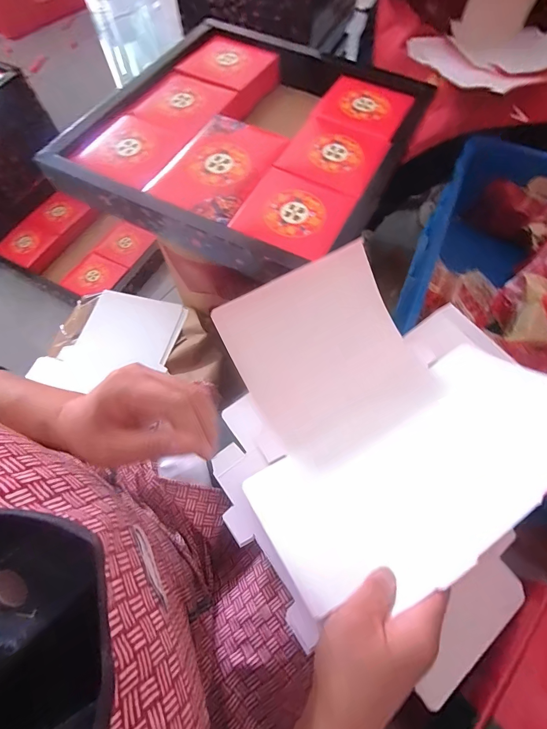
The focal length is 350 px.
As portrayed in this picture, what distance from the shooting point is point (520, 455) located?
28.6 centimetres

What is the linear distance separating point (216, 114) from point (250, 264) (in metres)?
0.29

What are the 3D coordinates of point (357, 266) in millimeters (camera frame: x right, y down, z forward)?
(93, -108, 384)

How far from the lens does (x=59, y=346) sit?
0.72 metres

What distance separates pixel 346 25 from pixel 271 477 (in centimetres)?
174.6

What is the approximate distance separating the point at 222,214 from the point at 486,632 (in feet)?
1.67

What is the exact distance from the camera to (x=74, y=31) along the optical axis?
177.8 centimetres

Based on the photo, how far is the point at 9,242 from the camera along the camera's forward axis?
3.176 feet

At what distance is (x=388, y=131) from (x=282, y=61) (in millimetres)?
258

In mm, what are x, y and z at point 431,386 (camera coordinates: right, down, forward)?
(172, 24, 380)

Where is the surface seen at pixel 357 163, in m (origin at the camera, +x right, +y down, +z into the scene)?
(0.116, -0.279, 0.483)

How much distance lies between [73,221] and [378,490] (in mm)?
1112

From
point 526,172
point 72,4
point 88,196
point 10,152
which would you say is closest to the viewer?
point 88,196

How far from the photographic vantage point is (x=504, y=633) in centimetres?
29.5

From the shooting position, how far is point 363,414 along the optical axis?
1.199 ft

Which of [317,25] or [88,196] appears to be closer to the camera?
[88,196]

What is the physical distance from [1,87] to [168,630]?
135.2cm

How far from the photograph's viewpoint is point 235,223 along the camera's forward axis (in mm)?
440

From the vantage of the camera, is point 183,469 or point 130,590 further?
point 183,469

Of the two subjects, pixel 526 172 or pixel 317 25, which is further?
pixel 317 25

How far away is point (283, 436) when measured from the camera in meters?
0.37

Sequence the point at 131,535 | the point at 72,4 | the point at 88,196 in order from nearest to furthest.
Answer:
1. the point at 131,535
2. the point at 88,196
3. the point at 72,4

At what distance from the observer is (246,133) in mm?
515
